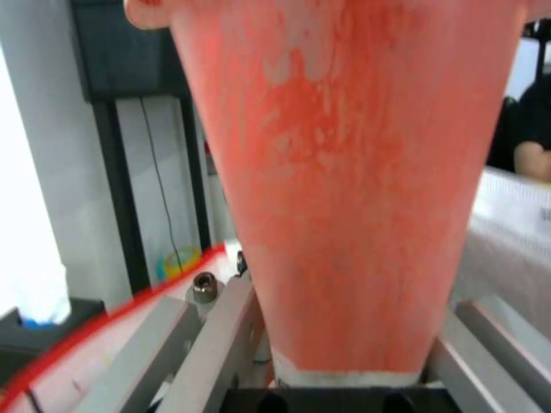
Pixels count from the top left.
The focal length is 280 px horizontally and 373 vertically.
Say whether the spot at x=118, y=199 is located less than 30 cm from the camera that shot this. No
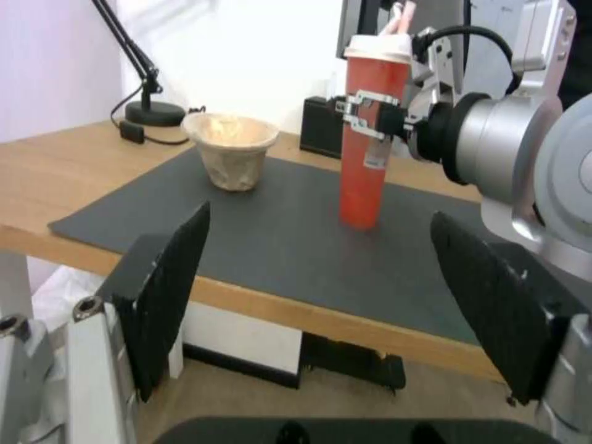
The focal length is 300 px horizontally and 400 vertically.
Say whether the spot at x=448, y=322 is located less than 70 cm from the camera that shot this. Yes
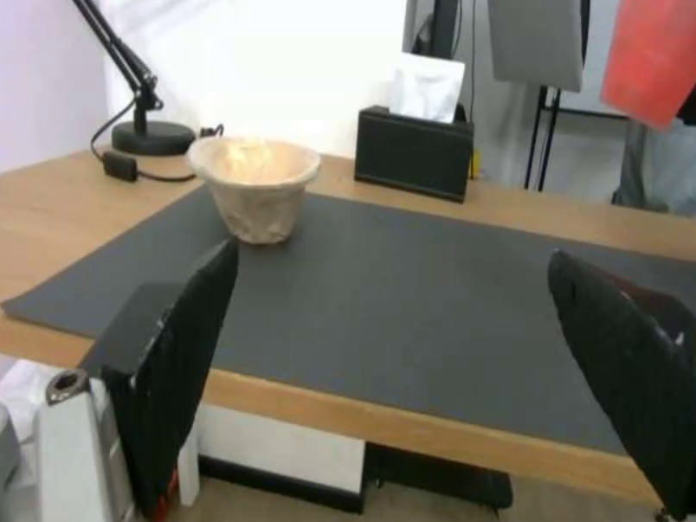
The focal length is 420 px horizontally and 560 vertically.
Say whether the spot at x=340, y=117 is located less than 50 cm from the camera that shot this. No
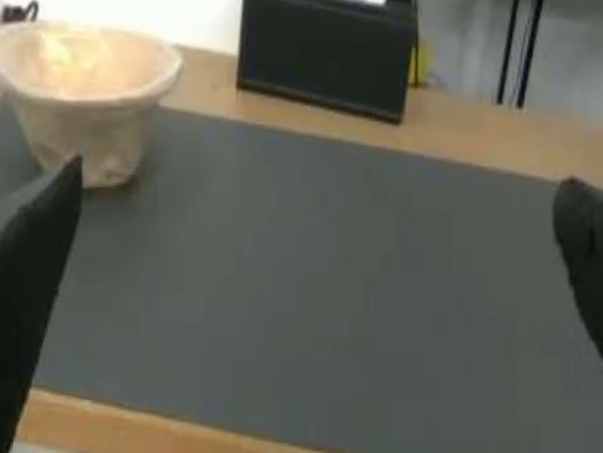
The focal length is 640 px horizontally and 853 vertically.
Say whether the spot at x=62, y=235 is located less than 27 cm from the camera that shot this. Yes
